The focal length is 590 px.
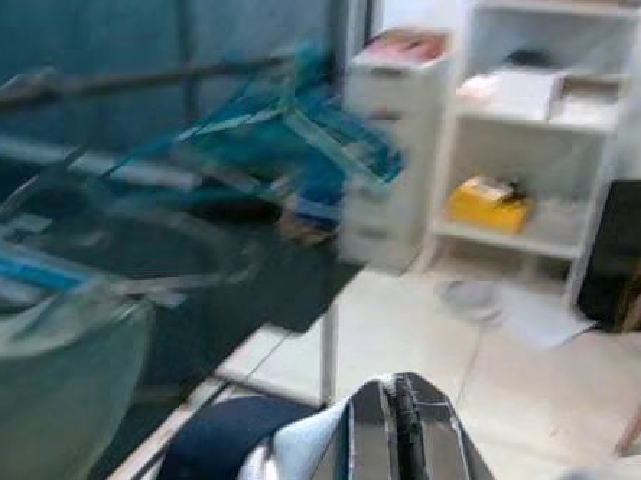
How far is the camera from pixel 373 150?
901 mm

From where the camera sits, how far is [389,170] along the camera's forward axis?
0.90 m

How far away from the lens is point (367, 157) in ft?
2.94

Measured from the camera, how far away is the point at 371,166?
35.04 inches

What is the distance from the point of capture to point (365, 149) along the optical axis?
2.963ft
